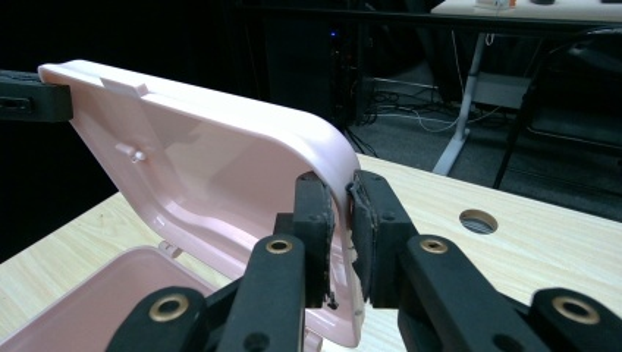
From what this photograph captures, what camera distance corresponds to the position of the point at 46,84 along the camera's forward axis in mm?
193

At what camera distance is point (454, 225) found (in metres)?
0.45

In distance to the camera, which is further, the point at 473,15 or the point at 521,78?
the point at 521,78

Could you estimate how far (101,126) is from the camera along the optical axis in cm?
21.7

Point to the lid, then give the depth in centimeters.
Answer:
[220, 160], 18.6 centimeters

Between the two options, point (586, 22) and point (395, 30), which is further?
point (395, 30)

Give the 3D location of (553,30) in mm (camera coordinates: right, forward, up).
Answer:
(647, 841, 387)

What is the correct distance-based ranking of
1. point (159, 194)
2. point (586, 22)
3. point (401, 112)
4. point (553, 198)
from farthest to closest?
point (401, 112)
point (553, 198)
point (586, 22)
point (159, 194)

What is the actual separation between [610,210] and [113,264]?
1.70 meters

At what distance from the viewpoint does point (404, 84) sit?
2.21 metres

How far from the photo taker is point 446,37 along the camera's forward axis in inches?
69.82

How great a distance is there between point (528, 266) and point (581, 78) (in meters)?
0.87

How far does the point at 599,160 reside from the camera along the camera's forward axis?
152.7cm

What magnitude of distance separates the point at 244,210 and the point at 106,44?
1219 mm

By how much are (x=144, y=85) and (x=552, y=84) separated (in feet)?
3.99

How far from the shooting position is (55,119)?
0.20 m

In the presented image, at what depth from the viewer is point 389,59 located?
2159 mm

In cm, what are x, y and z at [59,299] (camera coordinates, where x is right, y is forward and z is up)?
(-19.5, 24.6, -9.7)
